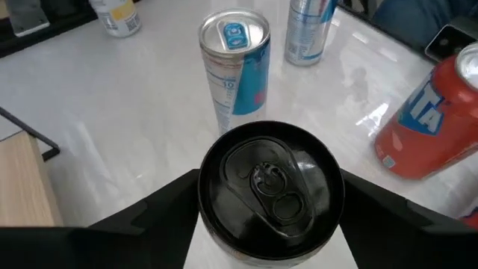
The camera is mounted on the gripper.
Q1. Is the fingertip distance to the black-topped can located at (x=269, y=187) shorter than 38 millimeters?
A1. Yes

